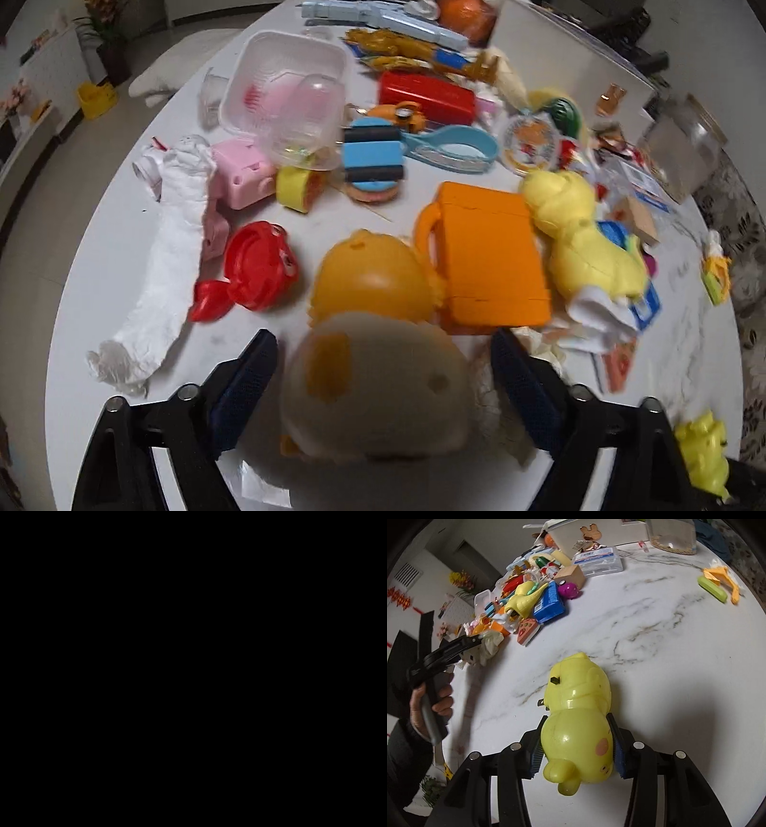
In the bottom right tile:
**How far would I have to move to get from the duck toy located at x=576, y=720 to pixel x=587, y=665 in a straight line? No need to be exact.**
Roughly 42 mm

**what depth is the duck toy located at x=576, y=720 at
No need to be exact.**
Roughly 76 mm

**From the camera, how far is pixel x=647, y=637? No need to be exact.**
Roughly 135 mm

